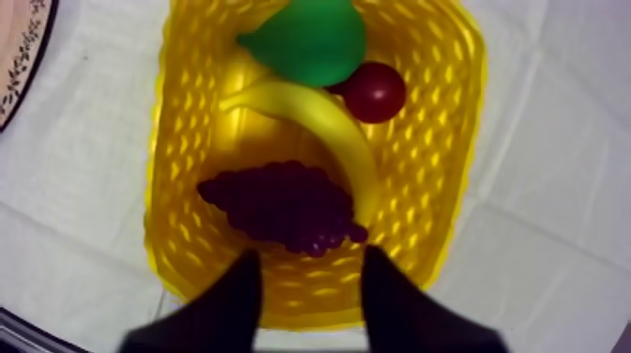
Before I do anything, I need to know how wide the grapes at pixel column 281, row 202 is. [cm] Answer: roughly 6.0 cm
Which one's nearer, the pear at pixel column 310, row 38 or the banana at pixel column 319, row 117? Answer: the pear
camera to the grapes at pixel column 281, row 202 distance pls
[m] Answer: roughly 0.242 m
